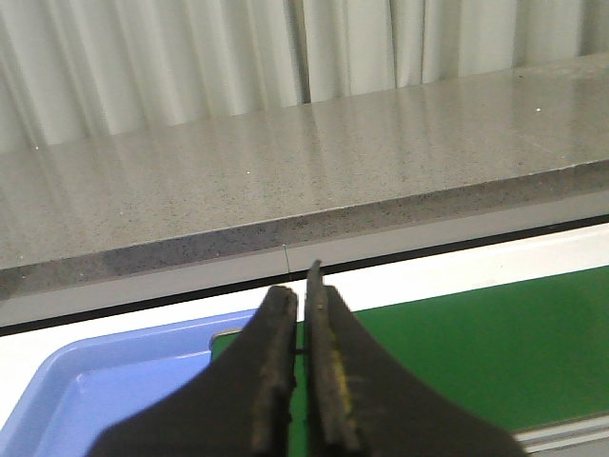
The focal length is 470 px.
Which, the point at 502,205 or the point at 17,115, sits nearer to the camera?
the point at 502,205

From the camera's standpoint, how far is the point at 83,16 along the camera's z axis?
3.382 feet

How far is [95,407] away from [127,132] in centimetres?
83.1

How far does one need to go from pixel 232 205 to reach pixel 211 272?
0.328ft

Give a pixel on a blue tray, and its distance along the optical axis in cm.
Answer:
[114,380], 50.1 cm

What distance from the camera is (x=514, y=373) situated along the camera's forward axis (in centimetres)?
34.4

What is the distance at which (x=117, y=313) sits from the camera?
2.026 ft

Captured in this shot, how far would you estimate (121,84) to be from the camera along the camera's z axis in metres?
1.122

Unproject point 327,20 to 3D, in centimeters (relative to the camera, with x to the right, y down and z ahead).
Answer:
(5.1, -42.4, 106.5)

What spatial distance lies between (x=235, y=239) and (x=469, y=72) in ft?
2.775

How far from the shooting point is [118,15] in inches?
42.17

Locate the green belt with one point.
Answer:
(456, 352)

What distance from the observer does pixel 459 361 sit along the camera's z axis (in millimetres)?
363

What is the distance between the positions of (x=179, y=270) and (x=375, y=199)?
267mm

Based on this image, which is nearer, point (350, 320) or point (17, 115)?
point (350, 320)

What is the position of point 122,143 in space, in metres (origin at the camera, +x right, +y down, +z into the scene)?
(-0.425, -0.149, 1.089)

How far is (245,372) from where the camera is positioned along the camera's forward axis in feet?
0.249

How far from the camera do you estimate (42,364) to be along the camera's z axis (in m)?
0.498

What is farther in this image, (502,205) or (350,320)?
(502,205)
